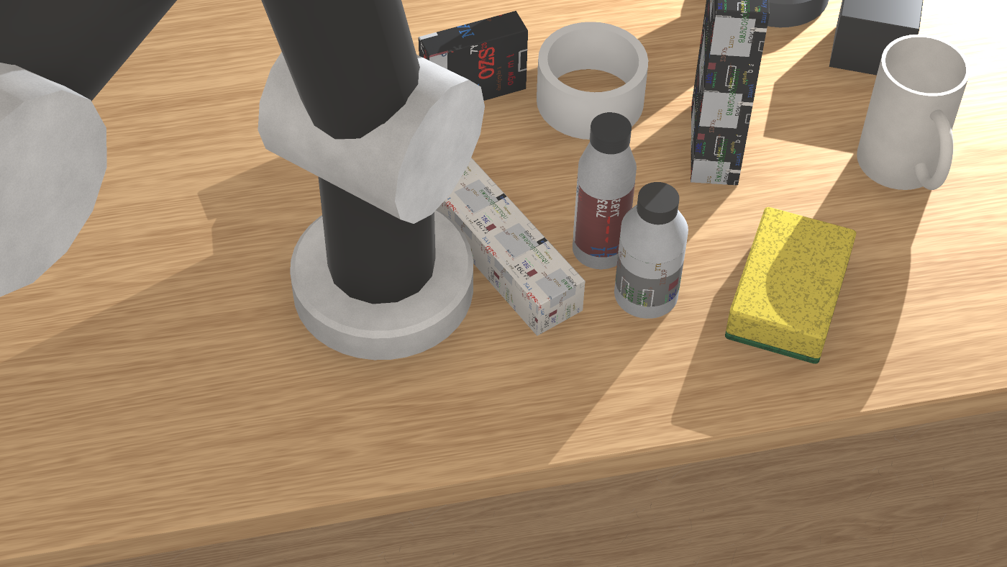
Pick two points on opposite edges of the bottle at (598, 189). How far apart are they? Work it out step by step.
Real size: about 4.3 cm
Endpoints: (577, 188), (633, 193)
Apparent size = sqrt((633 - 577)^2 + (193 - 188)^2) = 56 px
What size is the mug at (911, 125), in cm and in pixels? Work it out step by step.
Real size: about 12.5 cm
Endpoints: (896, 188), (934, 37)
Apparent size = sqrt((934 - 896)^2 + (188 - 37)^2) = 156 px
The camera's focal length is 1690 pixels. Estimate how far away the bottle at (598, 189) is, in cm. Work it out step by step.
Distance = focal length * real size / apparent size = 1690 * 4.3 / 56 = 129.8 cm
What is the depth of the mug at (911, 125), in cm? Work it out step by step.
Distance = focal length * real size / apparent size = 1690 * 12.5 / 156 = 135.4 cm
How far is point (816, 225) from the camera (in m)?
1.315
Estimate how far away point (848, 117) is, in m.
1.435
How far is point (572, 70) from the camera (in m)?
1.465
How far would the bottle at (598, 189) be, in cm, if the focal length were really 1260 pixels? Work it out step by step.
Distance = focal length * real size / apparent size = 1260 * 4.3 / 56 = 96.8 cm
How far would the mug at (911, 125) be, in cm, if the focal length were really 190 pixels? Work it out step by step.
Distance = focal length * real size / apparent size = 190 * 12.5 / 156 = 15.2 cm
